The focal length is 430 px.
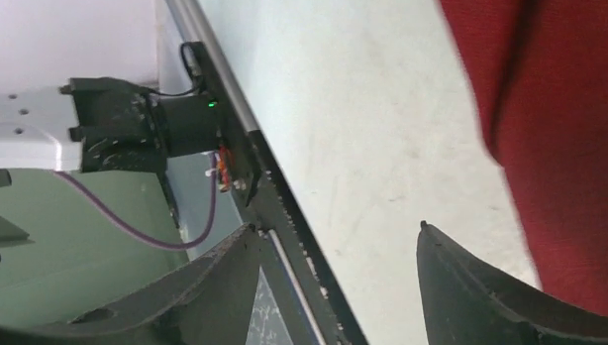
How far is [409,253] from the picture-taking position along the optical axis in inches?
9.49

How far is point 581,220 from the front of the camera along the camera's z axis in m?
0.129

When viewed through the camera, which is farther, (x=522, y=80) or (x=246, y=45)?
(x=246, y=45)

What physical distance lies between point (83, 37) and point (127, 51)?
0.222ft

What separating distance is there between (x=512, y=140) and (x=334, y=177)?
16.6 centimetres

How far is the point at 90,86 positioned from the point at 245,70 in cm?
14.2

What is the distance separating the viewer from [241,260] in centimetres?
12.0

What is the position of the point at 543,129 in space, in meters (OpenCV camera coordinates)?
(0.078, -0.014, 0.133)

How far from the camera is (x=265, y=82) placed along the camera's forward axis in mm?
378

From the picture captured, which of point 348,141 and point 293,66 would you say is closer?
point 348,141

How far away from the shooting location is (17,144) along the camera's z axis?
0.368m

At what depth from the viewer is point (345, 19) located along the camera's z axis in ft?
0.828

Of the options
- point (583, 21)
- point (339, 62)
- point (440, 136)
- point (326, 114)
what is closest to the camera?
point (583, 21)

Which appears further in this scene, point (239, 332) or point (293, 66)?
point (293, 66)

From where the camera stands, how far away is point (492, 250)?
0.185 m

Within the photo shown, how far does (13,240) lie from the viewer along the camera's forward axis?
86.1 centimetres

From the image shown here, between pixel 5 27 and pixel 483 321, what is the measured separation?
0.761 metres

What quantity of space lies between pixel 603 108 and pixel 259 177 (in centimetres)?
34.3

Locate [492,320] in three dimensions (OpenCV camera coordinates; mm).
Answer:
(34, 27, 73)

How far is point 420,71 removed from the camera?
0.204 meters

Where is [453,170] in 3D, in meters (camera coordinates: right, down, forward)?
(0.071, -0.001, 0.197)

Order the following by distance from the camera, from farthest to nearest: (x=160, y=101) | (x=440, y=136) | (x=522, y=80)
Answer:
(x=160, y=101) > (x=440, y=136) > (x=522, y=80)

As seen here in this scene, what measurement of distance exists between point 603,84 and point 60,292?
1770 millimetres
